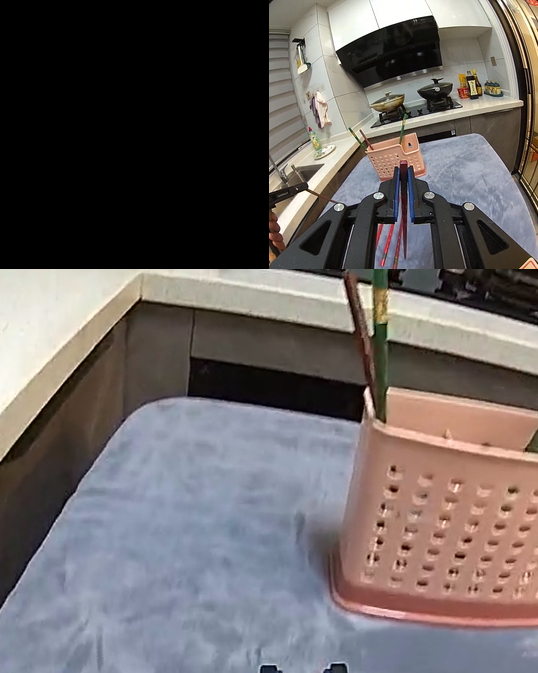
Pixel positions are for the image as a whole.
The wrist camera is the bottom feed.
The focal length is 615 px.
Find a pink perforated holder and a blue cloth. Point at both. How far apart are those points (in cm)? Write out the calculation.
Pink perforated holder: pixel (465, 529), depth ≈ 38.5 cm
Blue cloth: pixel (123, 654), depth ≈ 37.0 cm
Difference in the image plane ≈ 23.2 cm
Depth difference = 38.5 - 37.0 = 1.5 cm
Distance = √(difference in the image plane² + depth difference²) = √(23.2² + 1.5²) = 23.2 cm
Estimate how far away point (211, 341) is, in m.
0.826
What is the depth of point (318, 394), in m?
0.874
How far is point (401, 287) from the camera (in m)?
0.856
